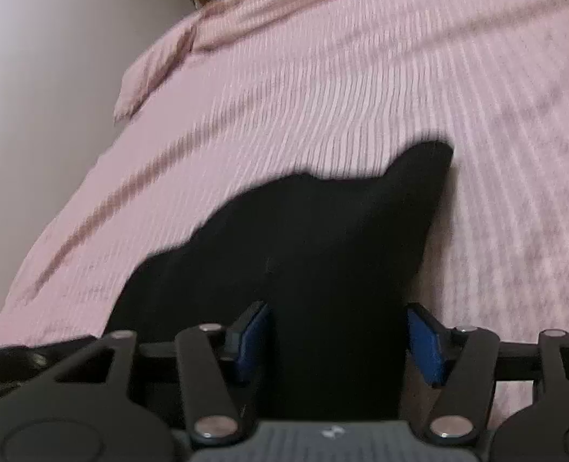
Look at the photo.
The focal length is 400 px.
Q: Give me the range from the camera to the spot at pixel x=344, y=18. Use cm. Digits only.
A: 61.2
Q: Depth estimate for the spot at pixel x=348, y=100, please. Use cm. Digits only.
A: 39.2
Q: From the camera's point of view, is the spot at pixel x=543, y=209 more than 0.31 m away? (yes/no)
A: No.
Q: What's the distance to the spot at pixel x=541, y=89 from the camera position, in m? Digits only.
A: 0.238
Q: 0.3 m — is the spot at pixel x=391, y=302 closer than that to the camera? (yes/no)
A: Yes.
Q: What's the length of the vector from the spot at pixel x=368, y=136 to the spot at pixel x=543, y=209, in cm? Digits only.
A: 16.7
